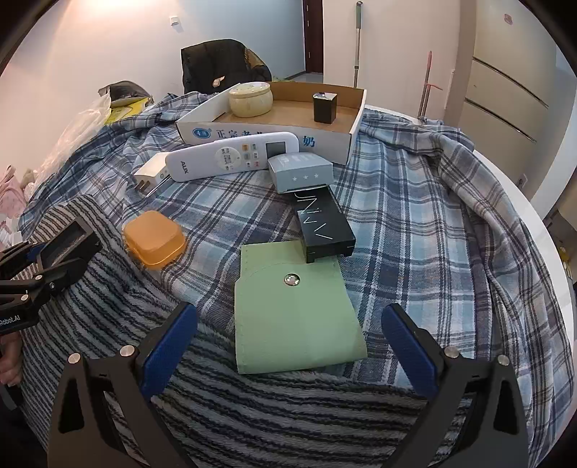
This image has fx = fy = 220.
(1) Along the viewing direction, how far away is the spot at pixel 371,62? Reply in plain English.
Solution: Along the camera's viewing axis, the spot at pixel 371,62 is 106.8 cm out.
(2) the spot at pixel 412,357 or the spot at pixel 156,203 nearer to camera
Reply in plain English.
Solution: Depth-wise, of the spot at pixel 412,357 and the spot at pixel 156,203, the nearer is the spot at pixel 412,357.
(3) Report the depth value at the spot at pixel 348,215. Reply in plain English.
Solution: The camera is separated from the spot at pixel 348,215 by 18.6 cm.
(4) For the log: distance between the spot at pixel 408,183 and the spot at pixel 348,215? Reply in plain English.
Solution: A string stretched from the spot at pixel 408,183 to the spot at pixel 348,215 would measure 9.0 cm.
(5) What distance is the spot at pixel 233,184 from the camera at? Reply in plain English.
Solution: The distance from the camera to the spot at pixel 233,184 is 22.0 cm.
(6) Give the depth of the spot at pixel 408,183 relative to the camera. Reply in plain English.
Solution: The spot at pixel 408,183 sits 20.8 cm from the camera.
